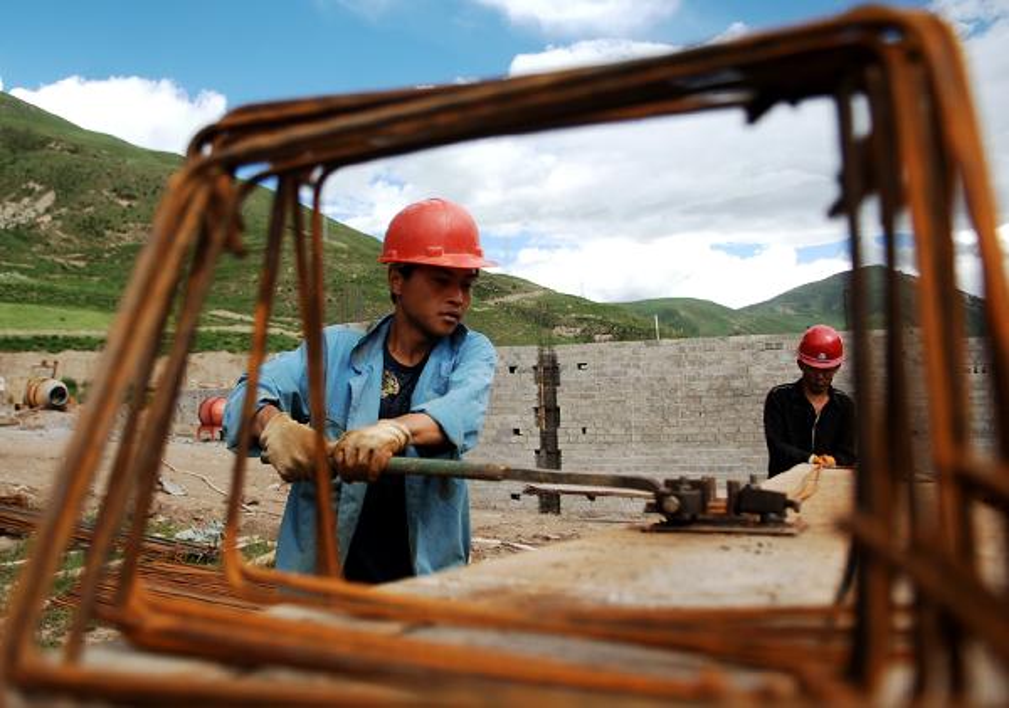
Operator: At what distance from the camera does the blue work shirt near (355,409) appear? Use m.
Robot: Its depth is about 3.43 m.
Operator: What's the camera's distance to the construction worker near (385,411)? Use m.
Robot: 3.47 m from the camera.
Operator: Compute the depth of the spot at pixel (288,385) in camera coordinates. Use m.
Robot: Estimated at 3.36 m.
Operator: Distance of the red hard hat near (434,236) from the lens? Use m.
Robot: 3.45 m or so.
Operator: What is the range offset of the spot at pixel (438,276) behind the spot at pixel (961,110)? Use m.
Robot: Roughly 1.52 m farther from the camera.
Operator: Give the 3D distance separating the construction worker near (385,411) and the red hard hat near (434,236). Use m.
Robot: Around 0.46 m.
